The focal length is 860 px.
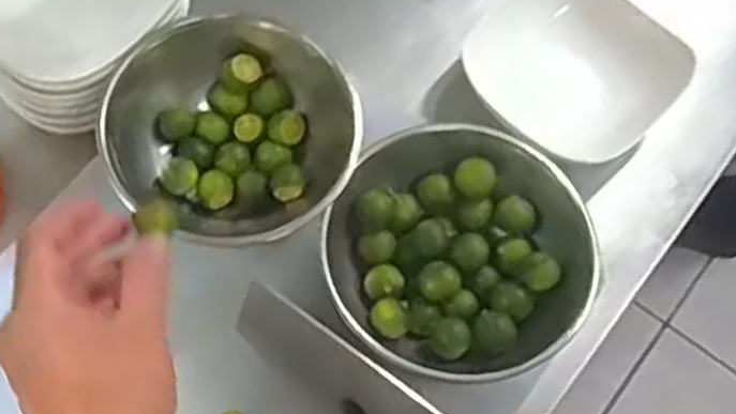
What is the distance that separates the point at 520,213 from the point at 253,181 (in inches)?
7.18

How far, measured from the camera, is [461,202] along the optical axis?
599mm

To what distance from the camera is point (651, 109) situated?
2.306 feet

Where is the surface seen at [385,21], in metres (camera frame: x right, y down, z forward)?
(0.012, -0.156, 0.751)

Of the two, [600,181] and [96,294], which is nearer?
[96,294]

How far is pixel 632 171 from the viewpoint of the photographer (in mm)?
694

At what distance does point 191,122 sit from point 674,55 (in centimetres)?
37.2

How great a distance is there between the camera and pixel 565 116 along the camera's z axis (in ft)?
2.236

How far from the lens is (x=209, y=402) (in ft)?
1.798

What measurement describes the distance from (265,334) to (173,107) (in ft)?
0.594

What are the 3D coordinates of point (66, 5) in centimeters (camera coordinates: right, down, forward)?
(-21.4, -14.3, 59.7)

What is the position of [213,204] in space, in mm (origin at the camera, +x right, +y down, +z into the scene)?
(-110, -2, 601)

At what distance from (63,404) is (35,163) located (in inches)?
15.13

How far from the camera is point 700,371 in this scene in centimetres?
156.4

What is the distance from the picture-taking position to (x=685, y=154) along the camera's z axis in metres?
0.707

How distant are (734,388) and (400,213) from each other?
3.839ft

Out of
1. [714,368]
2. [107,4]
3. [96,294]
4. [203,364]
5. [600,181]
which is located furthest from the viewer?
[714,368]

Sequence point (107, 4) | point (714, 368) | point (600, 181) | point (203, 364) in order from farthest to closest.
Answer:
point (714, 368) → point (600, 181) → point (107, 4) → point (203, 364)

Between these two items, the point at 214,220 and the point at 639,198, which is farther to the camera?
the point at 639,198

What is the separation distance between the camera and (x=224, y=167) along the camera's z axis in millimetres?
611

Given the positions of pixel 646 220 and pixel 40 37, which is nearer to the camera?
pixel 40 37

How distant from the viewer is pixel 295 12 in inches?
28.59

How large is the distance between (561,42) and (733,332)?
3.996 feet
